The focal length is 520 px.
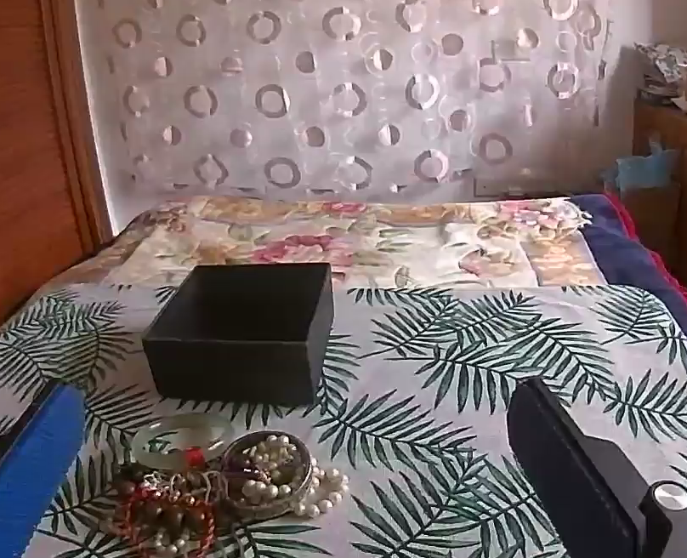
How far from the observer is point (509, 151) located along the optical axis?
7.049ft

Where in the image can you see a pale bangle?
(186, 436)

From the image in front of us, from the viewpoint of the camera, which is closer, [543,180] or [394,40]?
[394,40]

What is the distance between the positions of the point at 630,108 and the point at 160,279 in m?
2.041

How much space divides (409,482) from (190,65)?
2218 millimetres

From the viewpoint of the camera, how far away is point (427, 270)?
120.9 cm

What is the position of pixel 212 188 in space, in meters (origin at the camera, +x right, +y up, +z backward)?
(-0.607, 0.420, -2.367)

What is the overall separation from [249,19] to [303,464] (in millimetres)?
2126

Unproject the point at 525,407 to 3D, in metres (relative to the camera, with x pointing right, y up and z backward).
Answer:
(0.040, -0.028, -0.107)

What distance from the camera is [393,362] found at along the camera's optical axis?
0.421m

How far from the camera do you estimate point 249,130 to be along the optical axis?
2231mm

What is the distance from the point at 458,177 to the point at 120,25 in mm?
1699

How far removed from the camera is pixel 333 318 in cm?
47.5

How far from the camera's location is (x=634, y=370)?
1.222 ft

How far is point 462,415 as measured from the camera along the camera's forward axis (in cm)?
35.9

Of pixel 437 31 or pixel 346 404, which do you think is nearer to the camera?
pixel 346 404

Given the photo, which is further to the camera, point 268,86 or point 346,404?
point 268,86

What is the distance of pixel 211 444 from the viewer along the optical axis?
34.6cm
